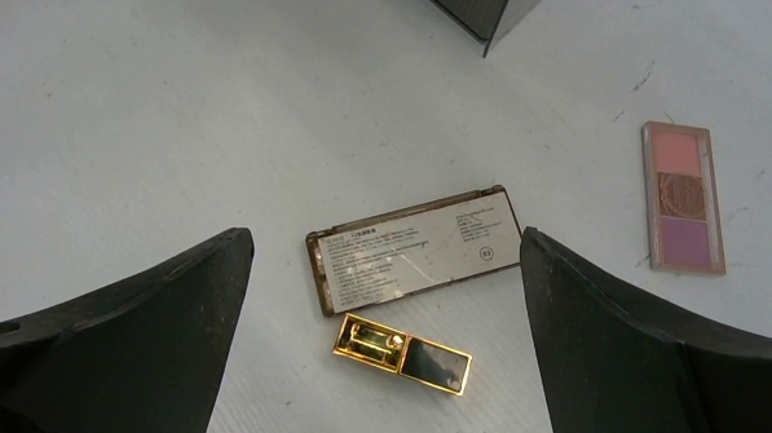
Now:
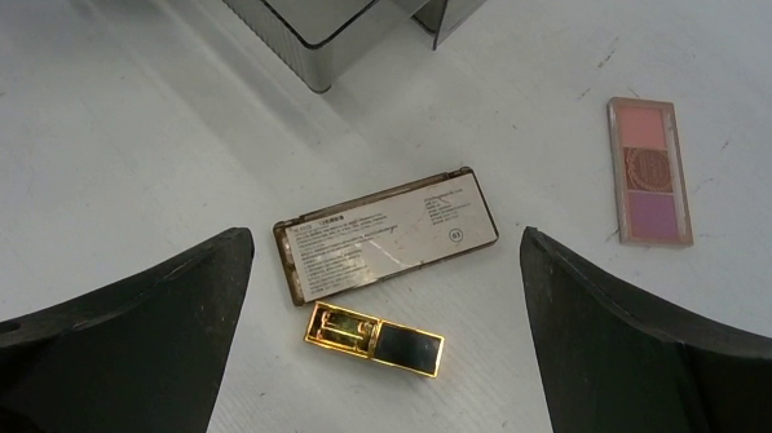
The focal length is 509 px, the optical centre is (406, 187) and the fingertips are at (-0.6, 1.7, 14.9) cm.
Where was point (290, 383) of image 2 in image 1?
[316, 393]
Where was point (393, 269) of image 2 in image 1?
[423, 284]
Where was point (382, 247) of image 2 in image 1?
[412, 262]
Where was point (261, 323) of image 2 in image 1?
[290, 332]
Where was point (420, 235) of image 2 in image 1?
[451, 252]
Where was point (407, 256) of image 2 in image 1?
[437, 272]
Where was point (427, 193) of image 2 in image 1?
[459, 210]
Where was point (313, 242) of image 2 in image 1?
[345, 253]
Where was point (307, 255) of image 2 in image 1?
[338, 266]
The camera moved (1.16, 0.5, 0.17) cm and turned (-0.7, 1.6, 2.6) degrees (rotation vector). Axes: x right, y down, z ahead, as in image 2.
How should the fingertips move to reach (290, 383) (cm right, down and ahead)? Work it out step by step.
In image 1: (316, 393)
Lens distortion: small
Corrected for the turn = (316, 393) rotated by (0.7, -1.6, -2.6) degrees = (311, 391)
Disparity in x = 311 - 290 = 21 px
Pixels from centre = 311 - 406 = -95 px
Depth = (focal length * move right - pixels from centre * move ahead) / disparity = (509 * 1.16 - (-95) * 0.17) / 21 = (590.44 - (-16.15)) / 21 = 606.59 / 21 = 28.9 cm
Right of the camera = (x - centre x) * depth / focal length = (290 - 406) * 28.9 / 509 = -6.6 cm
Down from the camera = (y - centre y) * depth / focal length = (383 - 187) * 28.9 / 509 = 11.1 cm
From the fingertips = (right, down, depth) - fingertips = (-6.6, 11.1, 28.9) - (-0.6, 1.7, 14.9) = (-6.0, 9.4, 14.0) cm
Between the fingers? no
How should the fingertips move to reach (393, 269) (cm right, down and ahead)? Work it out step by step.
In image 1: (423, 284)
Lens distortion: small
Corrected for the turn = (423, 284) rotated by (0.7, -1.6, -2.6) degrees = (413, 277)
Disparity in x = 413 - 393 = 20 px
Pixels from centre = 413 - 406 = 7 px
Depth = (focal length * move right - pixels from centre * move ahead) / disparity = (509 * 1.16 - 7 * 0.17) / 20 = (590.44 - 1.19) / 20 = 589.25 / 20 = 29.5 cm
Right of the camera = (x - centre x) * depth / focal length = (393 - 406) * 29.5 / 509 = -0.8 cm
Down from the camera = (y - centre y) * depth / focal length = (269 - 187) * 29.5 / 509 = 4.8 cm
From the fingertips = (right, down, depth) - fingertips = (-0.8, 4.8, 29.5) - (-0.6, 1.7, 14.9) = (-0.2, 3.1, 14.6) cm
Between the fingers? no
